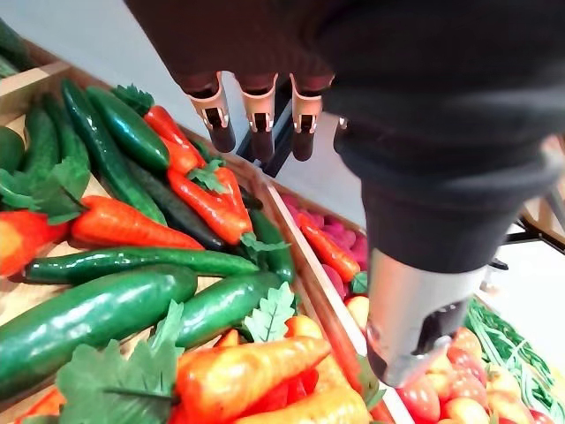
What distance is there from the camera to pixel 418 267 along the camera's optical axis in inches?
2.75

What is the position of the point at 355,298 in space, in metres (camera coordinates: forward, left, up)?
(0.353, -0.086, -0.104)

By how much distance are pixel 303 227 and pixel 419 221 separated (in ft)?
1.227

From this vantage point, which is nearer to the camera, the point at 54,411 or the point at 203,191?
the point at 54,411

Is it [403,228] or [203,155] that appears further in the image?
[203,155]

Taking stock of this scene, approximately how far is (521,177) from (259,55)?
0.065m

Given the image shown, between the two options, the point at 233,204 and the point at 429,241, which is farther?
the point at 233,204

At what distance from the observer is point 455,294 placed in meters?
0.072

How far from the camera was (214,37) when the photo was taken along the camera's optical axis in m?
0.066

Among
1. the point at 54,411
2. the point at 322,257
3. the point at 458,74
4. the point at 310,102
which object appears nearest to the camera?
the point at 458,74

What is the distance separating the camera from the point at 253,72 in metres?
0.078

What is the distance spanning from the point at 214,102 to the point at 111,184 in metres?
0.196

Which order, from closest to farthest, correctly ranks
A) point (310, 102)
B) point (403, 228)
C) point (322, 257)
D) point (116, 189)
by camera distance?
point (403, 228) → point (310, 102) → point (116, 189) → point (322, 257)

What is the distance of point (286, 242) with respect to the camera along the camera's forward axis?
409 mm

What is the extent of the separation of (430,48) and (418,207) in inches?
1.25

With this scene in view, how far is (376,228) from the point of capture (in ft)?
0.240

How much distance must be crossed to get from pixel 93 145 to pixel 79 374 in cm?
27.5

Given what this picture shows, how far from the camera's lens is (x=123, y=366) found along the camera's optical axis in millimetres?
90

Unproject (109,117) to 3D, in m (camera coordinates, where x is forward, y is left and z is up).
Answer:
(0.308, 0.209, 0.117)

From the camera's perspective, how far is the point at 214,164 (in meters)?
0.377

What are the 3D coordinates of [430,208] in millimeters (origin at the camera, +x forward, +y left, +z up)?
(60, -32, 3)

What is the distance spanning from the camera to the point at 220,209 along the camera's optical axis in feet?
1.026
